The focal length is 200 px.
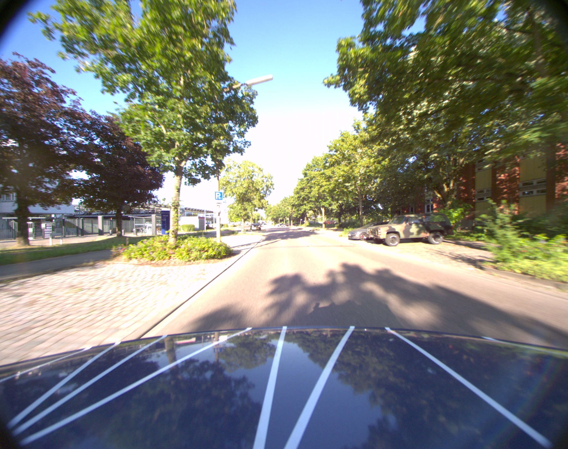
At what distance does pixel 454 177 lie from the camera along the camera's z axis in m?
19.1

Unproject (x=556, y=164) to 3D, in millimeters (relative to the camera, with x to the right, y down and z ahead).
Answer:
(19170, -4365, 14110)

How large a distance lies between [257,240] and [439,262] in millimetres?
13825

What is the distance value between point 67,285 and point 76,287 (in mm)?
451

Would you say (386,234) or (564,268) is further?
(386,234)

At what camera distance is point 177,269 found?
7297 mm

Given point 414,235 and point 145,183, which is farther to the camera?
point 145,183

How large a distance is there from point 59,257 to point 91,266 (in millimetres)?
3015

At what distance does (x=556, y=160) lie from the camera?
15.9 metres

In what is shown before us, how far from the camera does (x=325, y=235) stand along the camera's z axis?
83.3ft

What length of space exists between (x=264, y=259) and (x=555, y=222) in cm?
1389

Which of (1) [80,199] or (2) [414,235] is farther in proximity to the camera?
(1) [80,199]

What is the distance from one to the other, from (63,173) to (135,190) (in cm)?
413

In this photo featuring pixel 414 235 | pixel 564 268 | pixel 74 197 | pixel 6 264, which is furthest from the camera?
pixel 74 197

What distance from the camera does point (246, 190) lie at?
2542 cm

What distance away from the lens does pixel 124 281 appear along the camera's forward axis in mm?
5789

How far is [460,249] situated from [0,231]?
61873mm

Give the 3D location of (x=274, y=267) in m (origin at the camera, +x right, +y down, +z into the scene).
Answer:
(-0.42, 1.56, 7.59)

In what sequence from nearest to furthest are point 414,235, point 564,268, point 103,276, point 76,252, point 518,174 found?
point 564,268 < point 103,276 < point 76,252 < point 414,235 < point 518,174

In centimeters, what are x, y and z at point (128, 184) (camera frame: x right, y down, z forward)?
(-1265, -341, 1615)

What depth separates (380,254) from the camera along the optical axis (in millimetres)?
10615

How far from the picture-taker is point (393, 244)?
12.2 meters

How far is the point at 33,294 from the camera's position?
4.76 metres
